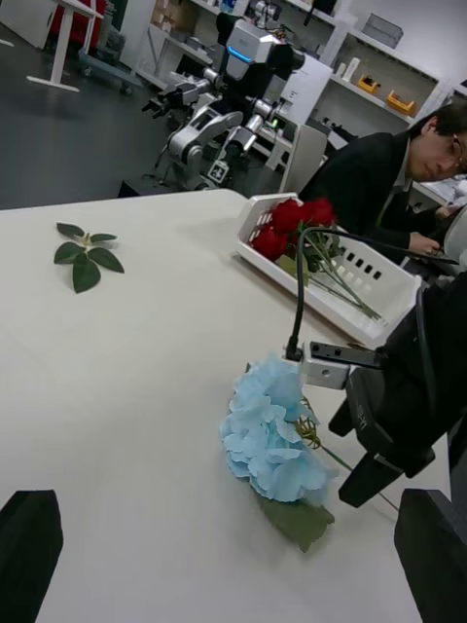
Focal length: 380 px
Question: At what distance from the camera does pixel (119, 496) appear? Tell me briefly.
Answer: The depth is 0.31 metres.

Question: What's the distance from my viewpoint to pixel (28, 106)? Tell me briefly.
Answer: About 3.25 metres.

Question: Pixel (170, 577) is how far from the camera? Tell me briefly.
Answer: Pixel (170, 577) sits about 0.28 metres away.

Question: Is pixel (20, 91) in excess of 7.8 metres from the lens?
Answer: no

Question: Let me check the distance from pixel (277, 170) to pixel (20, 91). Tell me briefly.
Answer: 3.36 metres or so.

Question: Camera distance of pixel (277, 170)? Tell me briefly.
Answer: I'd say 5.57 metres.

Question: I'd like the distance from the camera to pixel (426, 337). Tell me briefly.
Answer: The camera is 0.29 metres from pixel (426, 337).

